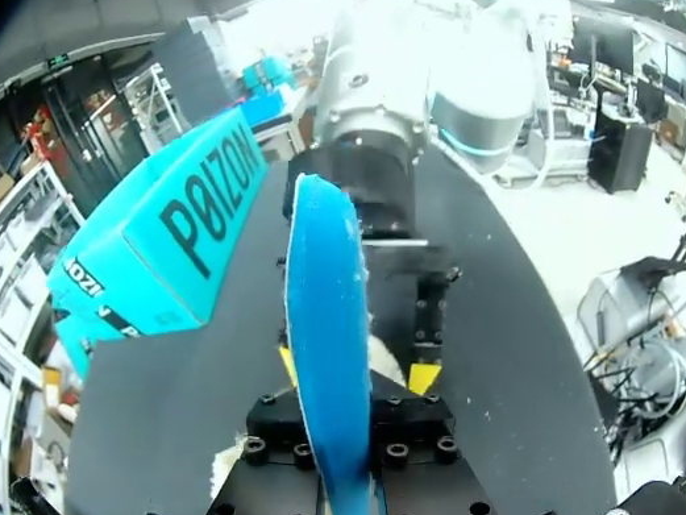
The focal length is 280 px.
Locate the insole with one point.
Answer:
(331, 347)

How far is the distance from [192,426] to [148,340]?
0.166 metres

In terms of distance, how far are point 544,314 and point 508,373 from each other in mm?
69

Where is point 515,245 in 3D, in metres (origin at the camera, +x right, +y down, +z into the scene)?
(0.186, -0.015, 0.260)

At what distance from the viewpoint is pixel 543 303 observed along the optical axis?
20.6 centimetres

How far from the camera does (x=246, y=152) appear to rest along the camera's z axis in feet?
1.586

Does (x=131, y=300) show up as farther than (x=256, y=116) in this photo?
No

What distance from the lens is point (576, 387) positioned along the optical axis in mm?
144

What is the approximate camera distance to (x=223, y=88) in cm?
130.2

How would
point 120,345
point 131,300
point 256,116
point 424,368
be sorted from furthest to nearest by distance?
point 256,116 > point 120,345 > point 131,300 > point 424,368

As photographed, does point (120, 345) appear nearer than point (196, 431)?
No

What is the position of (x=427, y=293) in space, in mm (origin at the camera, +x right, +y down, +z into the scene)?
(55, 23, 175)

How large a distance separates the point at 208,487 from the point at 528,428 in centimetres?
26.7

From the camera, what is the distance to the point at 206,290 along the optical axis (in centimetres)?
30.9

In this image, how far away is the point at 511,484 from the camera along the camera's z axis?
0.379ft

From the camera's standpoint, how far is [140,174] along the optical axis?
19.42 inches

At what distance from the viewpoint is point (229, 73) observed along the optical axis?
1.314 metres

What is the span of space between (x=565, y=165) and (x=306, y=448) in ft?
6.703
